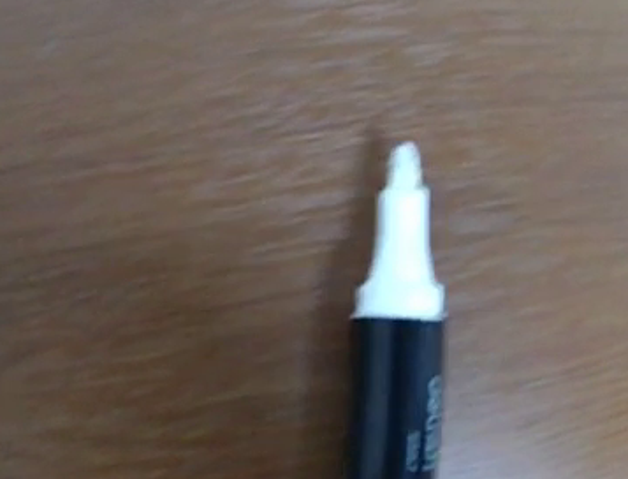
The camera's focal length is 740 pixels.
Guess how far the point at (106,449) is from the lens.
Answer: About 111 mm
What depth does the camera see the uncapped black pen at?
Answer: About 111 mm
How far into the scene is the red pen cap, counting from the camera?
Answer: I can't see the red pen cap here.
